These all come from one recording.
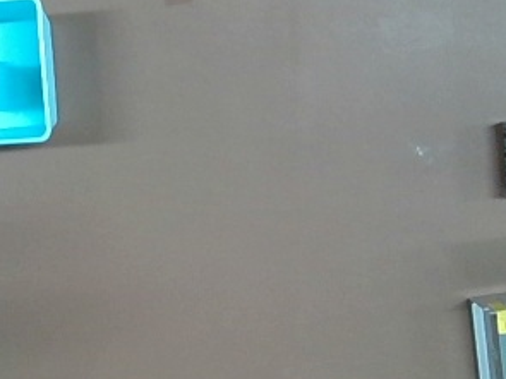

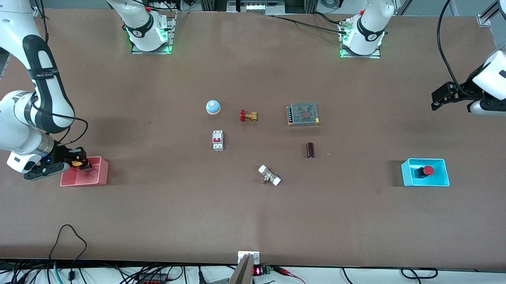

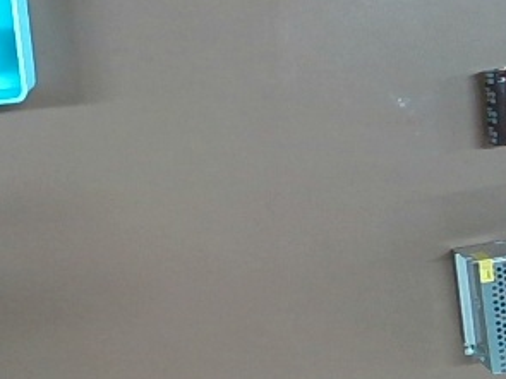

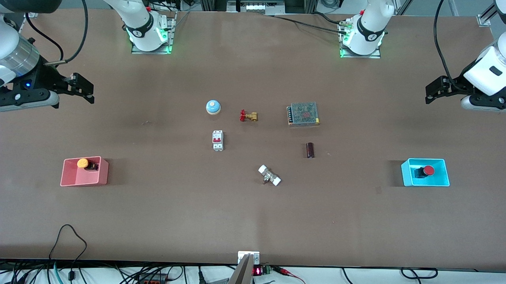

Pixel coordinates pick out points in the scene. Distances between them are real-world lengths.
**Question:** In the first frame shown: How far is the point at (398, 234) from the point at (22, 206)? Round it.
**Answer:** approx 32 centimeters

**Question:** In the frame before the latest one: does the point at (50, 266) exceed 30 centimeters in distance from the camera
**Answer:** yes

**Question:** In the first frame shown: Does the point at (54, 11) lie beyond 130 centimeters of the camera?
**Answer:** no

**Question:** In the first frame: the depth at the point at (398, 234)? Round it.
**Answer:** Depth: 59 centimeters.

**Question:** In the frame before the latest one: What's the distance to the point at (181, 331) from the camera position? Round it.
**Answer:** Close to 59 centimeters.

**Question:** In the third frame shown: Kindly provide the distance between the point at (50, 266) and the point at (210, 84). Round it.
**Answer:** Around 21 centimeters.

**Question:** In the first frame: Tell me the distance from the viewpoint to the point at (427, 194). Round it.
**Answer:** The camera is 59 centimeters from the point at (427, 194).

